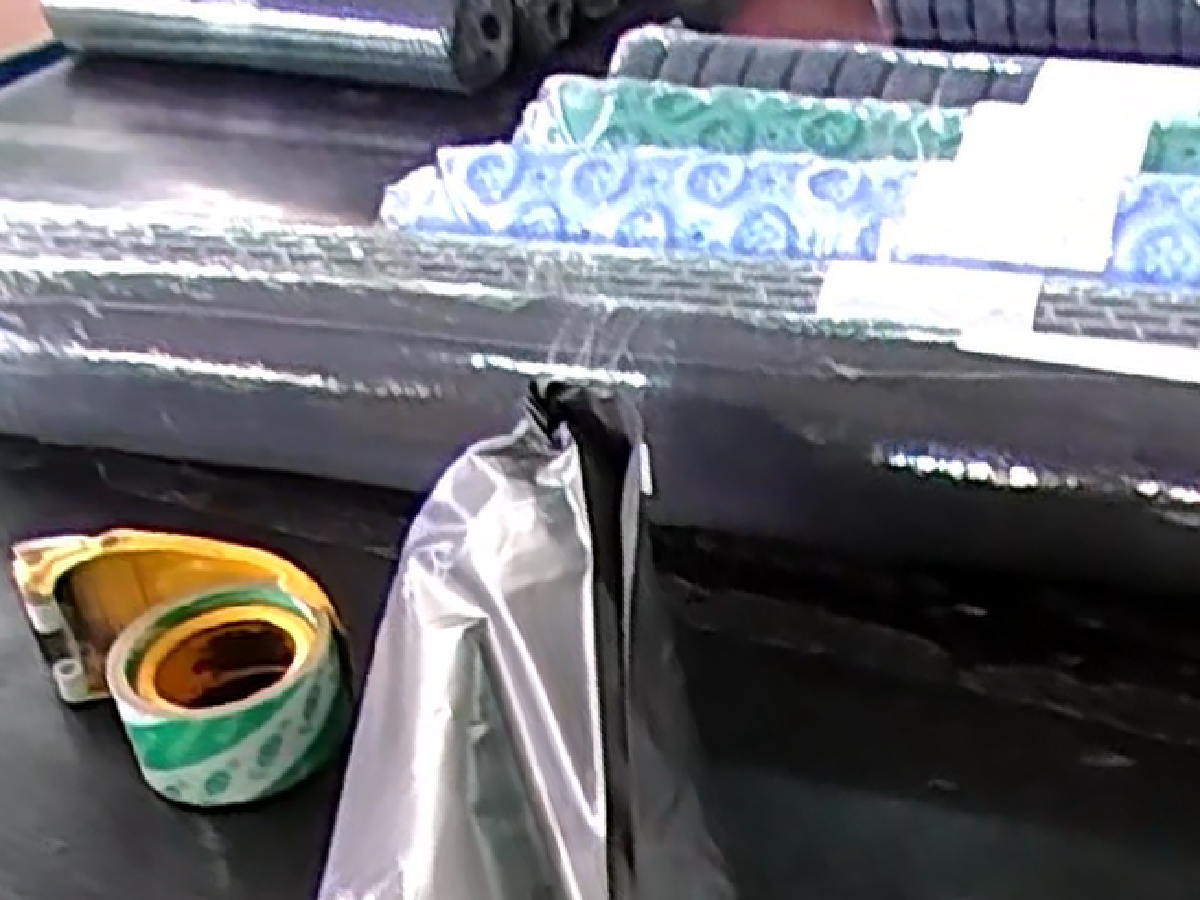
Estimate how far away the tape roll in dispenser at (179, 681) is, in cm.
60.5
